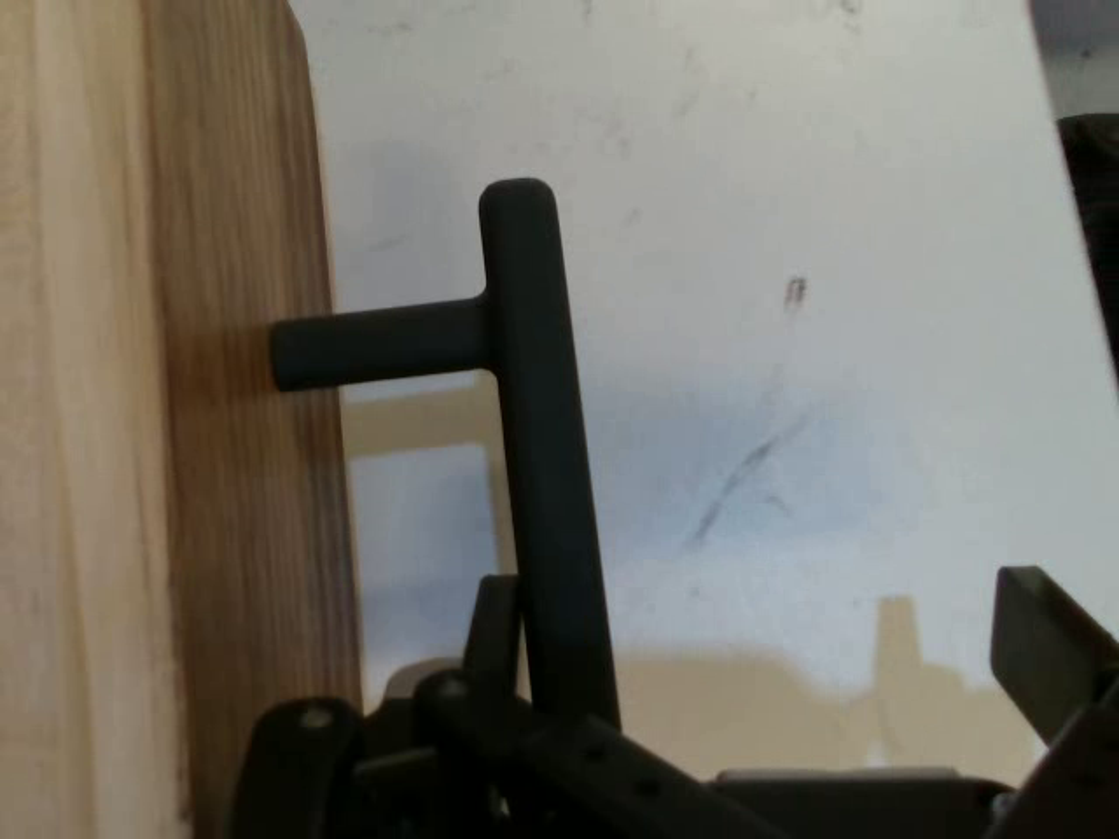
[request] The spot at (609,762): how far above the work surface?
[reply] Its height is 14.5 centimeters.
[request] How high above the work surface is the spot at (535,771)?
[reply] Its height is 14.3 centimeters.
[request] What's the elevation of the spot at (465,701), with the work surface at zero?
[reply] It's 12.7 centimeters up.
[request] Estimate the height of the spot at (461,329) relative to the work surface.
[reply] It's 7.7 centimeters up.
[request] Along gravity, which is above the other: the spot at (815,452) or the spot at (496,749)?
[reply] The spot at (496,749) is higher.
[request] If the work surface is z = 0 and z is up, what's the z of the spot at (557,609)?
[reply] It's 8.5 centimeters up.
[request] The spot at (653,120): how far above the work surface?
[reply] It's 0.0 centimeters up.
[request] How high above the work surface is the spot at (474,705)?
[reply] It's 12.8 centimeters up.
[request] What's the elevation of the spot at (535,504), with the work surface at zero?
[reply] It's 8.5 centimeters up.
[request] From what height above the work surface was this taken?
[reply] It's 25.7 centimeters up.
